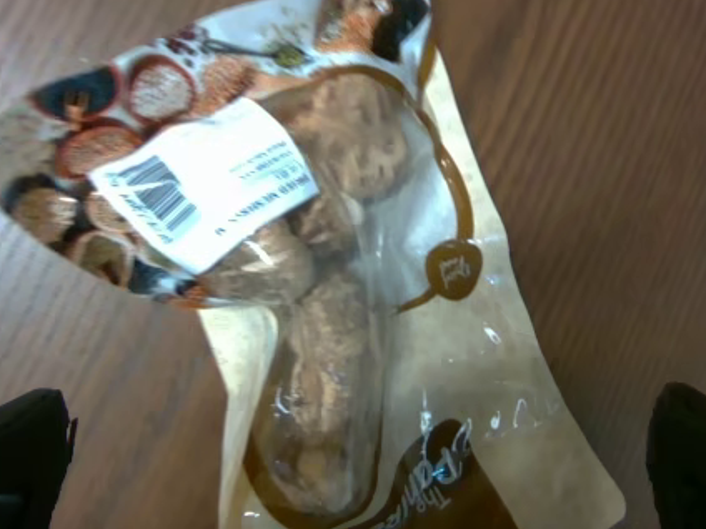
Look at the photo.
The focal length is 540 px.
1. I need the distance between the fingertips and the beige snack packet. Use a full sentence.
The gap between the jaw tips and the beige snack packet is about 7.2 centimetres.
